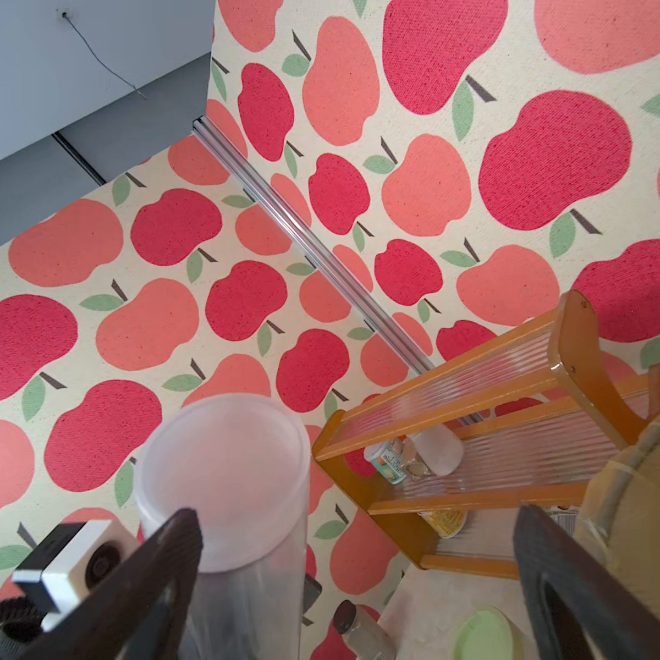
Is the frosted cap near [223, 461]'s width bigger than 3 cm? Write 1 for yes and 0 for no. 1
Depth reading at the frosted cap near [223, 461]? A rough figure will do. The frosted cap near [223, 461] sits about 12 cm away.
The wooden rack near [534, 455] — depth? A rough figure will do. Its depth is about 47 cm.
